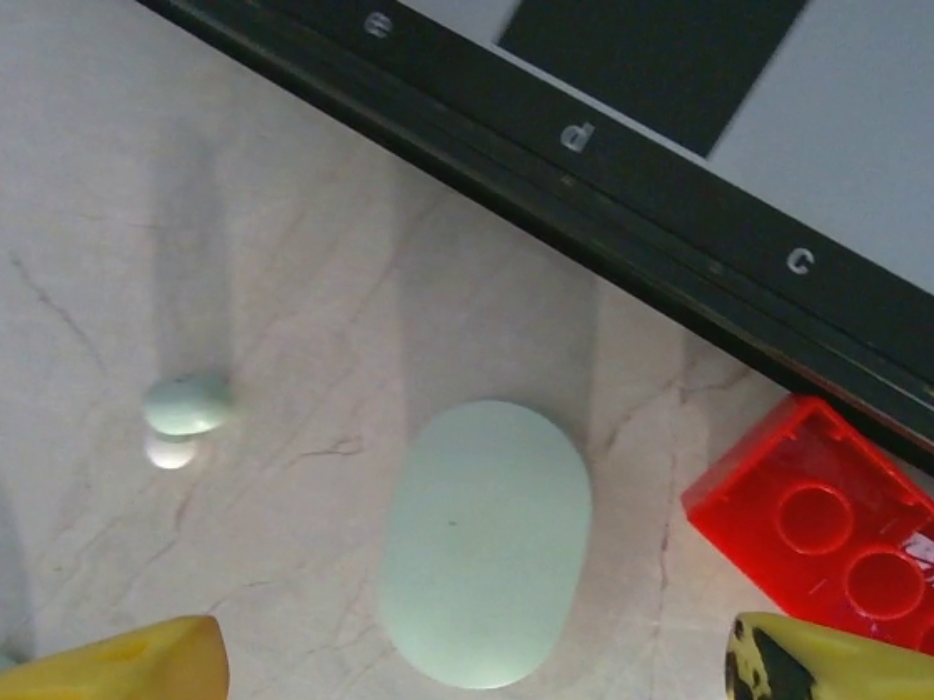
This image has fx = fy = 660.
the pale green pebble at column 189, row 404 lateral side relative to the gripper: left
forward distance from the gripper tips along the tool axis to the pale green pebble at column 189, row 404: 7 cm
